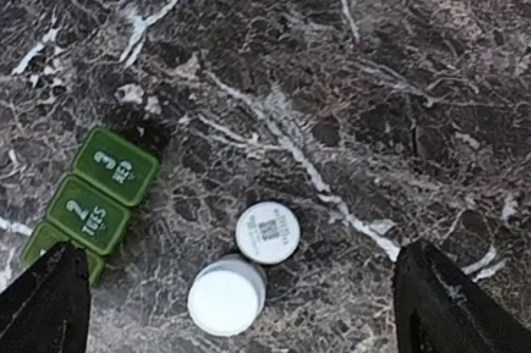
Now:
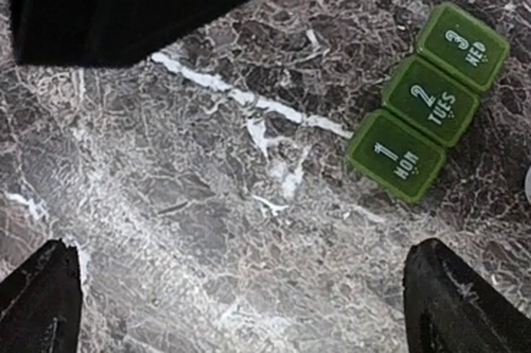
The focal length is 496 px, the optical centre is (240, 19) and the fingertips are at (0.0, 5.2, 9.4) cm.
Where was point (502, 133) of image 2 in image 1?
[178, 239]
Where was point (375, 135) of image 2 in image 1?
[40, 242]
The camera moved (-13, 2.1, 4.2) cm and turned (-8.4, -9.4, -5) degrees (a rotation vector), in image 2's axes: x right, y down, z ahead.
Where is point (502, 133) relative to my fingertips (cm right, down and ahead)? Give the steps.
Match in image 1: (178, 239)
Lens distortion: too large to triangulate
Depth by eye ≈ 21.7 cm
Right of the camera ≈ 13.0 cm
Down from the camera ≈ 5.6 cm
Offset = (right, down, depth) - fingertips = (13.0, 5.6, 21.7) - (0.0, 5.2, 9.4) = (13.0, 0.4, 12.3) cm
Would closing now pinch that exact spot? no
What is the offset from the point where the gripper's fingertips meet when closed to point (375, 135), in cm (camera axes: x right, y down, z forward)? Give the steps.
Match in image 1: (40, 242)
Lens distortion: too large to triangulate
Depth by eye ≈ 20.7 cm
Right of the camera ≈ 5.9 cm
Down from the camera ≈ 5.1 cm
Offset = (right, down, depth) - fingertips = (5.9, 5.1, 20.7) - (0.0, 5.2, 9.4) = (5.9, -0.1, 11.3) cm
Would closing now pinch that exact spot? no
